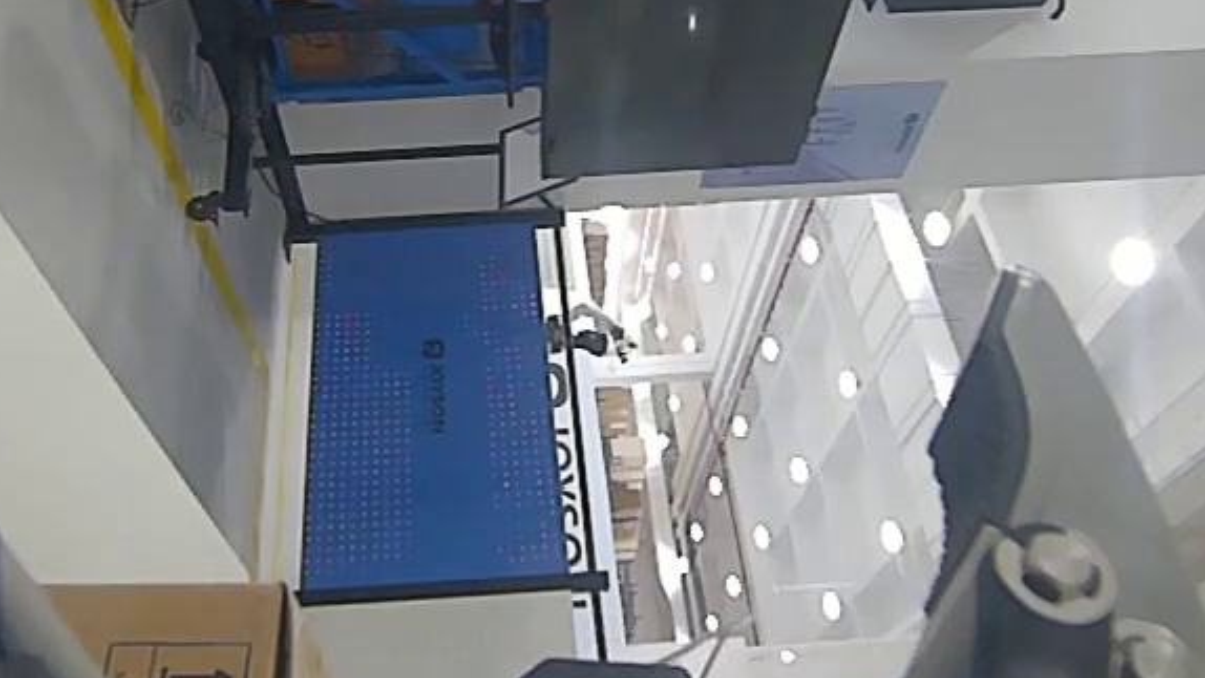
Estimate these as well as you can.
Q1. Let's figure out how wide the blue board seen at (435, 483) is. Report lengths in m.
A1. 0.9 m

Q2. Estimate the camera's range to the blue board seen at (435, 483). Report lengths in m.
A2. 3.5 m

